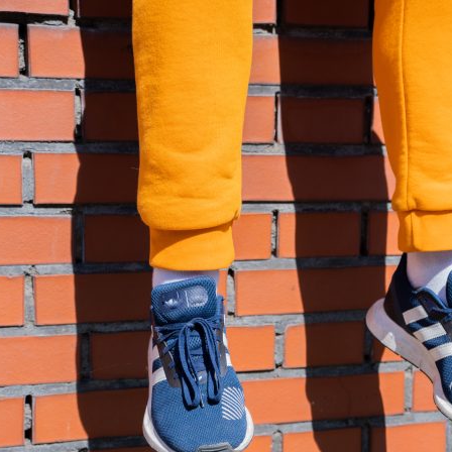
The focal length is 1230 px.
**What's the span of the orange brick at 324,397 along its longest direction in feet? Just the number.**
0.7

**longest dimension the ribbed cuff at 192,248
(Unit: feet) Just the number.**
0.3

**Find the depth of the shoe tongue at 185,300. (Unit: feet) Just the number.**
4.6

